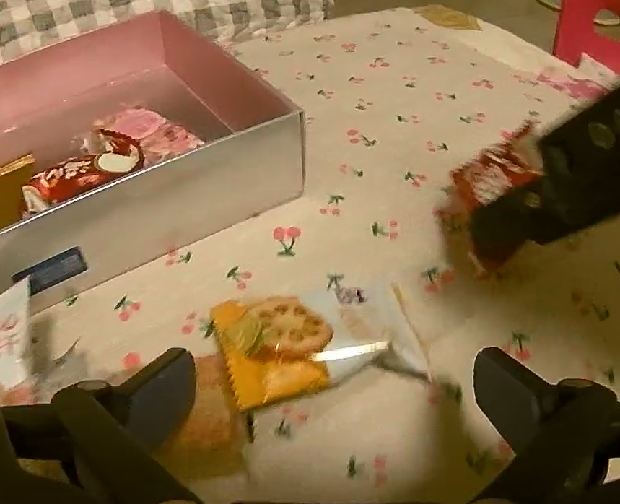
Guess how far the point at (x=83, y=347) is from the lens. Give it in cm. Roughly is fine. 20 cm
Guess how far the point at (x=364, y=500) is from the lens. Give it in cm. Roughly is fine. 15 cm
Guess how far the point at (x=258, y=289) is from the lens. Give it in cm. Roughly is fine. 22 cm
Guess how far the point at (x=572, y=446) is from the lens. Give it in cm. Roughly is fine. 7 cm
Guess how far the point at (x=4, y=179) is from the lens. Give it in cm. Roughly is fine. 27 cm
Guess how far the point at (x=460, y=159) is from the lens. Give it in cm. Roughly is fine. 28 cm
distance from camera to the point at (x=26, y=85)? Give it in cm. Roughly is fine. 33 cm
